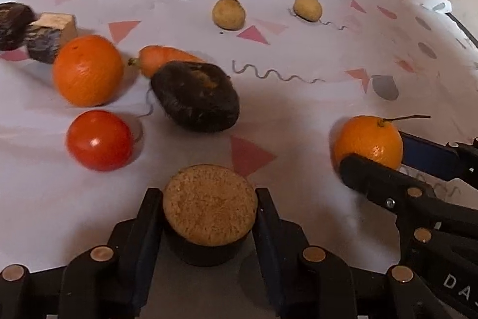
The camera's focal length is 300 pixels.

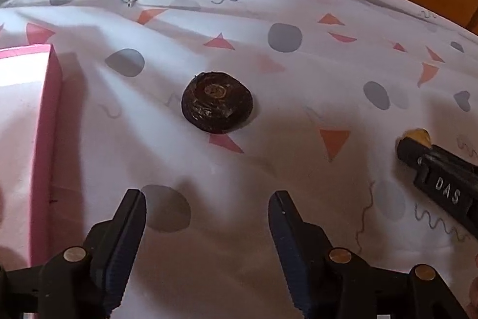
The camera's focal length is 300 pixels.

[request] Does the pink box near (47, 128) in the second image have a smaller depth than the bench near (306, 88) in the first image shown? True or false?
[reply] true
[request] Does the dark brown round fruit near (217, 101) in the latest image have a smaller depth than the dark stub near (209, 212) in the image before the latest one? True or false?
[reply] false
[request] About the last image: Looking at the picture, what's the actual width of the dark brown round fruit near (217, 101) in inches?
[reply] 1.6 in
